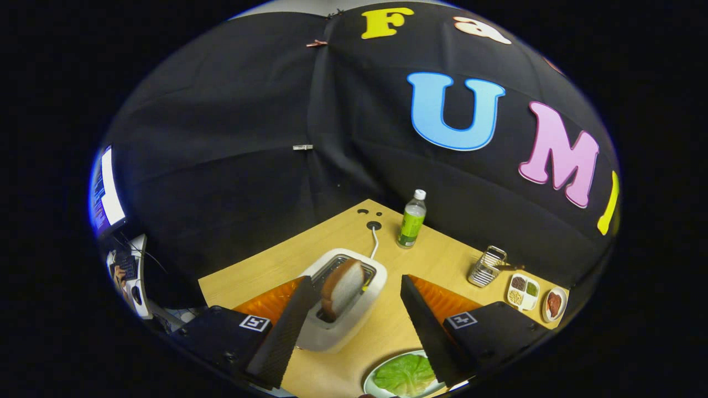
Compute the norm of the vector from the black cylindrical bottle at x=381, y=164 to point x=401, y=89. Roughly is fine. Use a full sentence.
This photo doesn't show any black cylindrical bottle.
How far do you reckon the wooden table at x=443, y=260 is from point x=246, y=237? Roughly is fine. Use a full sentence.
Going straight from the wooden table at x=443, y=260 to point x=246, y=237 covers 82 centimetres.
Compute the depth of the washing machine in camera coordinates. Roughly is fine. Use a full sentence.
The camera can't see the washing machine from here.
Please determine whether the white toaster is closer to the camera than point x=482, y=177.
yes
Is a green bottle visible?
yes
